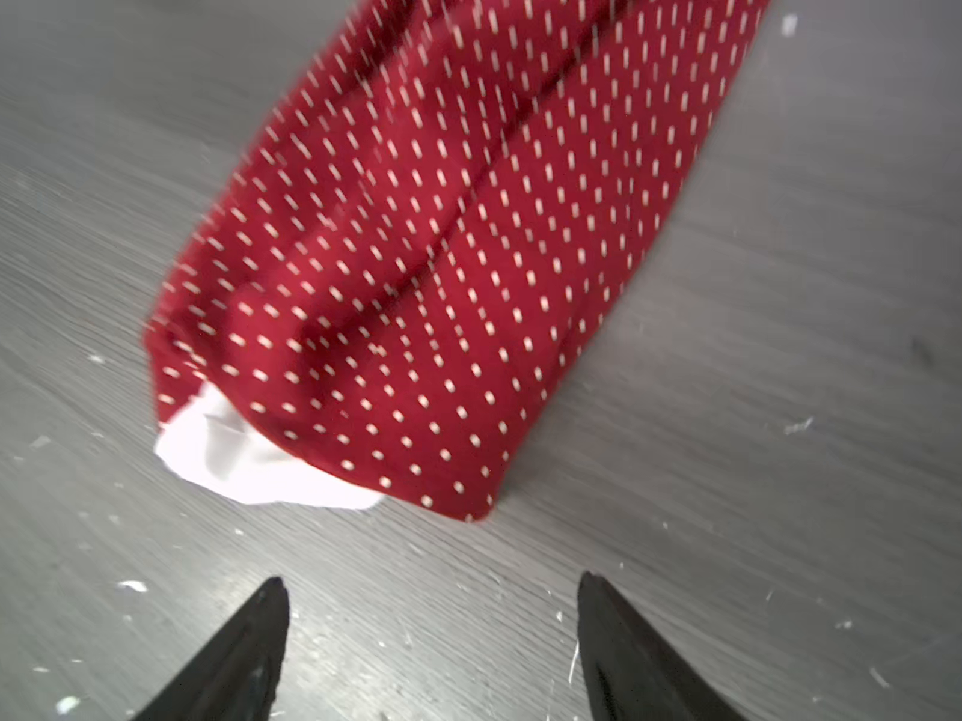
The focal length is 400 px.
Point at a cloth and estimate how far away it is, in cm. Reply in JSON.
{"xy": [410, 259], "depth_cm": 19.5}
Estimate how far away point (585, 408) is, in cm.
19.4
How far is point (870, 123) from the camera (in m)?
0.20
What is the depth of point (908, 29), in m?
0.21
